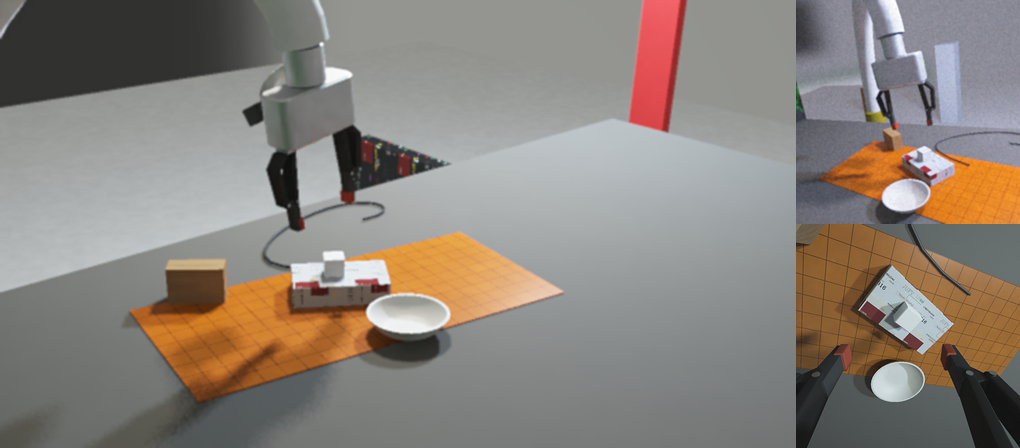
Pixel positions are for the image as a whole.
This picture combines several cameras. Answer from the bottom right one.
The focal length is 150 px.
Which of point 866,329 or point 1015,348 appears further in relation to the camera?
point 1015,348

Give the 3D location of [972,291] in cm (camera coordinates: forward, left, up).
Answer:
(24.6, -10.6, 7.3)

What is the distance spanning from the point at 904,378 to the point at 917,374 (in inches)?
1.19

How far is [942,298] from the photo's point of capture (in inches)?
9.62

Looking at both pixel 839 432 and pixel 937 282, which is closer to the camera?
pixel 937 282

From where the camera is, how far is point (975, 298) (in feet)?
0.83

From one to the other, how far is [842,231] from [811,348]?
0.595 feet

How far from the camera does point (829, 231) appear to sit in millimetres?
182

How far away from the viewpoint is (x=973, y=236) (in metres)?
0.21

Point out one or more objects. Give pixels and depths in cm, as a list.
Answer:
- bowl (897, 381): 30.8 cm
- cube (907, 317): 19.0 cm
- box (893, 300): 20.4 cm

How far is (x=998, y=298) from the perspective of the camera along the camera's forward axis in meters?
0.26

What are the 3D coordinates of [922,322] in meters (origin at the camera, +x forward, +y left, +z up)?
(0.226, -0.022, 0.020)

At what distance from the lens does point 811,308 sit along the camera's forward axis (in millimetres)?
220

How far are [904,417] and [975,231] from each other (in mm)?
399

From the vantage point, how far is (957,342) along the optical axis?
0.29m

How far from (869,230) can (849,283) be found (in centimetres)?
7.2

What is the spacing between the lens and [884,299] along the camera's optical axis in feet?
0.66

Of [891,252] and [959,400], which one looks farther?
[959,400]
